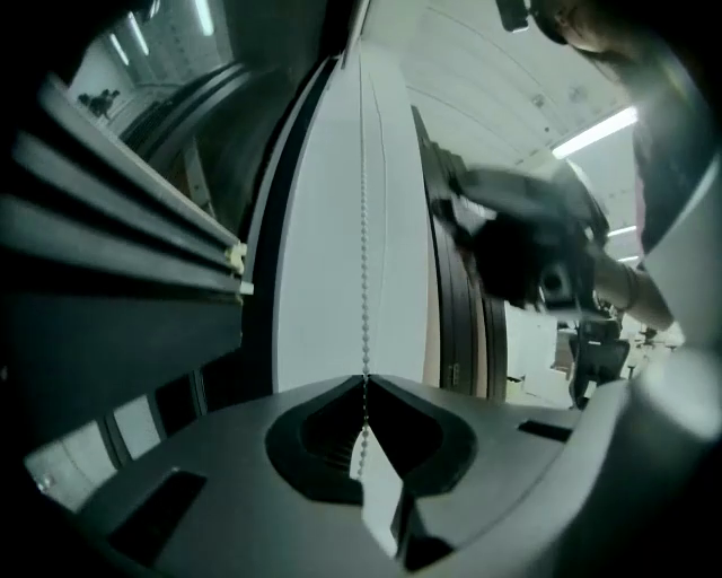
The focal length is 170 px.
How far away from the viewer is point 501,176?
0.08 m

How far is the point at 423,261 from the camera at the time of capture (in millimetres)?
299

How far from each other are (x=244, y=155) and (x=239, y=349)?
0.24 metres

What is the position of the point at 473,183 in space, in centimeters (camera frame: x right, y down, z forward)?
(7.4, -7.1, 9.0)

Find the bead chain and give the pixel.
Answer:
(363,236)

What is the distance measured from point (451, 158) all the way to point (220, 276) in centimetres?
92.4

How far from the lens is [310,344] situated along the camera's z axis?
9.39 inches

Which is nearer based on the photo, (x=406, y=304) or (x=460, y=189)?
(x=460, y=189)

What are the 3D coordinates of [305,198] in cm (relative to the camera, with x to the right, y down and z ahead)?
(-9.4, -15.1, 25.3)

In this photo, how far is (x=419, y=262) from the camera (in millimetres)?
296

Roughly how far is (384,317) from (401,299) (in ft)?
0.14

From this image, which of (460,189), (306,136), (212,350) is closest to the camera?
(460,189)

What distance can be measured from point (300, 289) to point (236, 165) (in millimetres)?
177

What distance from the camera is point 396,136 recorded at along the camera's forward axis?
317 millimetres

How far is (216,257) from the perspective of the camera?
0.384 feet

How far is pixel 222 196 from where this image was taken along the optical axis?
126 mm

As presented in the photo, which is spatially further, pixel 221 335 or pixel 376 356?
pixel 376 356

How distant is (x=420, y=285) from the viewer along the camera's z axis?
0.961 ft
